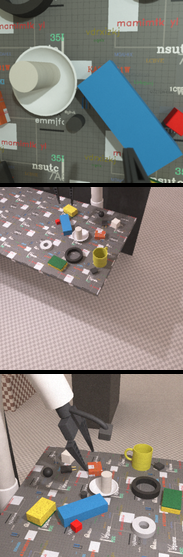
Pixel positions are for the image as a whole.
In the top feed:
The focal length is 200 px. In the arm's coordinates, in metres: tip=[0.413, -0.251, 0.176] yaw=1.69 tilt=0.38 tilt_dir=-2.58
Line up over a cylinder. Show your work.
Cylinder: pixel (33, 75)
Where the gripper would land: (100, 105)
Offset right in the image: about -0.076 m
Offset up in the image: about 0.040 m
Image right, in the arm's axes = (cos(yaw), sin(yaw)) = (cos(1.69), sin(1.69)) = (-0.119, 0.993)
Image up, in the arm's axes = (-sin(yaw), cos(yaw)) = (-0.993, -0.119)
Move = offset right * image right + offset up * image up = -0.076 * (-0.119, 0.993) + 0.040 * (-0.993, -0.119) = (-0.031, -0.080) m
Target = tip + move = (0.413, -0.251) + (-0.031, -0.080) = (0.382, -0.331) m
Distance to move = sqrt((-0.031)^2 + (-0.080)^2) = 0.086 m
Lined up before the move (within 0.02 m)? 0.086 >= 0.02, so no
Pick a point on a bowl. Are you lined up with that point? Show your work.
Bowl: pixel (53, 94)
Where the gripper would land: (100, 105)
Offset right in the image: about -0.083 m
Offset up in the image: about 0.007 m
Image right, in the arm's axes = (cos(yaw), sin(yaw)) = (cos(1.69), sin(1.69)) = (-0.119, 0.993)
Image up, in the arm's axes = (-sin(yaw), cos(yaw)) = (-0.993, -0.119)
Move = offset right * image right + offset up * image up = -0.083 * (-0.119, 0.993) + 0.007 * (-0.993, -0.119) = (0.003, -0.083) m
Target = tip + move = (0.413, -0.251) + (0.003, -0.083) = (0.416, -0.334) m
Distance to move = sqrt(0.003^2 + (-0.083)^2) = 0.083 m
Lined up (within 0.02 m)? 0.083 >= 0.02, so no
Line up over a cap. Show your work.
Cap: pixel (76, 122)
Where the gripper would land: (100, 105)
Offset right in the image: about -0.039 m
Offset up in the image: about -0.032 m
Image right, in the arm's axes = (cos(yaw), sin(yaw)) = (cos(1.69), sin(1.69)) = (-0.119, 0.993)
Image up, in the arm's axes = (-sin(yaw), cos(yaw)) = (-0.993, -0.119)
Move = offset right * image right + offset up * image up = -0.039 * (-0.119, 0.993) + (-0.032) * (-0.993, -0.119) = (0.036, -0.035) m
Target = tip + move = (0.413, -0.251) + (0.036, -0.035) = (0.449, -0.286) m
Distance to move = sqrt(0.036^2 + (-0.035)^2) = 0.050 m
Lined up before the move (within 0.02 m)? 0.050 >= 0.02, so no
